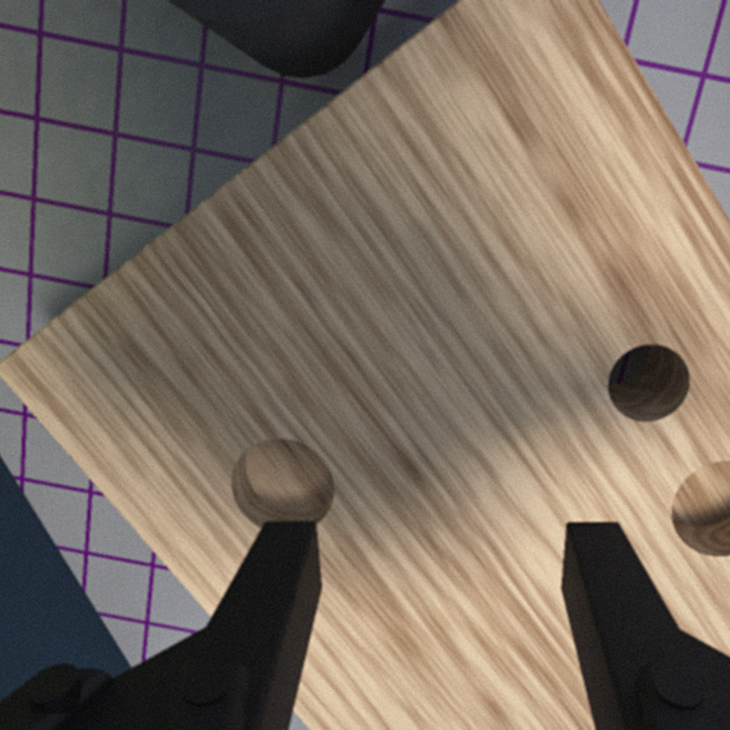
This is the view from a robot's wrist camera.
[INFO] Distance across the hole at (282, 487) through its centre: 21 mm
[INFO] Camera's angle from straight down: 16°
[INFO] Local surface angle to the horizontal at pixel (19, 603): 90°
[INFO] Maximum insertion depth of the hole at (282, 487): 10 mm
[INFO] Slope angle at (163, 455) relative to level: 0°
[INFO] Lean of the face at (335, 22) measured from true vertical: 0°
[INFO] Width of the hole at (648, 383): 15 mm
